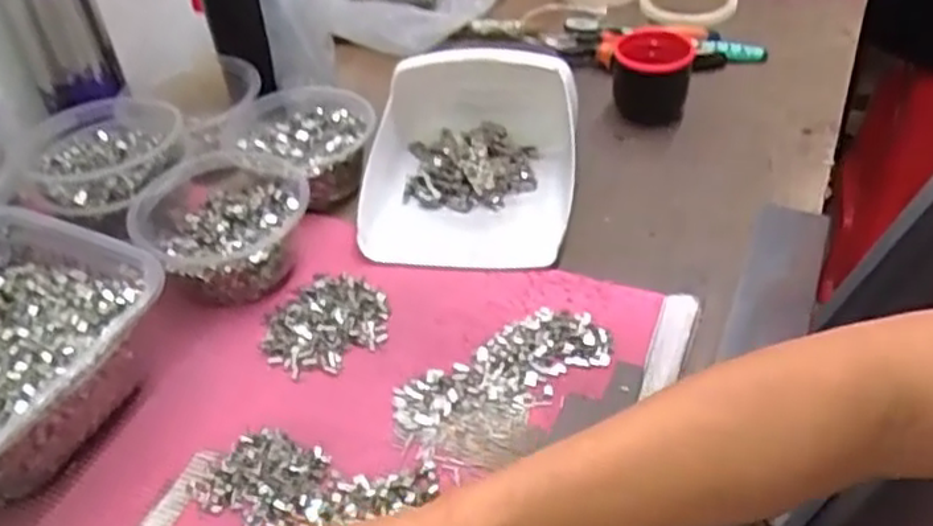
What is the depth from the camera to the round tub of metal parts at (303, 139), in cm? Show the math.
Edge pixels: (232, 138), (371, 138)
Actual span across the view ≈ 11.0 cm
Span in the image = 371 − 232 = 139 px
Focal length ≈ 840 px
Distance from the camera = focal length × actual span / span in the image = 840 × 11.0 / 139 = 66.5 cm
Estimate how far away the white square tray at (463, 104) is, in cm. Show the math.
Edge pixels: (365, 166), (576, 166)
Actual span across the view ≈ 15.7 cm
Span in the image = 576 − 365 = 211 px
Distance from the camera = focal length × actual span / span in the image = 840 × 15.7 / 211 = 62.5 cm
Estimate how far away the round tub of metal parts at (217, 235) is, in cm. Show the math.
Edge pixels: (126, 217), (303, 216)
Actual span across the view ≈ 12.3 cm
Span in the image = √((303 − 126)² + (217 − 216)²) = 177 px
Distance from the camera = focal length × actual span / span in the image = 840 × 12.3 / 177 = 58.4 cm
